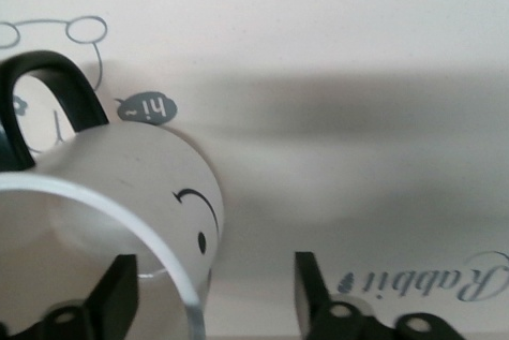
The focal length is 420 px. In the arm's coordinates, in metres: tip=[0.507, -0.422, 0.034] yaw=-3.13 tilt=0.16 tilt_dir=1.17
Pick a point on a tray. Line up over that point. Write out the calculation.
Tray: at (365, 63)
Going straight down, the gripper lands at: (216, 273)
Gap right in the image ~ 0.064 m
Gap up in the image ~ 0.077 m
Image right, in the arm's axes = (cos(yaw), sin(yaw)) = (cos(-3.13), sin(-3.13)) = (-1.000, -0.012)
Image up, in the arm's axes = (-sin(yaw), cos(yaw)) = (0.012, -1.000)
Move = gap right * image right + gap up * image up = 0.064 * (-1.000, -0.012) + 0.077 * (0.012, -1.000) = (-0.063, -0.078) m
Goal = tip + move = (0.507, -0.422) + (-0.063, -0.078) = (0.444, -0.500) m
Distance to move = sqrt((-0.063)**2 + (-0.078)**2) = 0.100 m
Lined up before the move (within 0.02 m)? 0.100 >= 0.02, so no
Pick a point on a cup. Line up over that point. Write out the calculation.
Cup: at (18, 240)
Going straight down, the gripper lands at: (216, 273)
Gap right in the image ~ -0.084 m
Gap up in the image ~ 0.009 m
Image right, in the arm's axes = (cos(yaw), sin(yaw)) = (cos(-3.13), sin(-3.13)) = (-1.000, -0.012)
Image up, in the arm's axes = (-sin(yaw), cos(yaw)) = (0.012, -1.000)
Move = gap right * image right + gap up * image up = -0.084 * (-1.000, -0.012) + 0.009 * (0.012, -1.000) = (0.084, -0.008) m
Goal = tip + move = (0.507, -0.422) + (0.084, -0.008) = (0.591, -0.430) m
Distance to move = sqrt(0.084**2 + (-0.008)**2) = 0.084 m
Lined up before the move (within 0.02 m)? 0.084 >= 0.02, so no
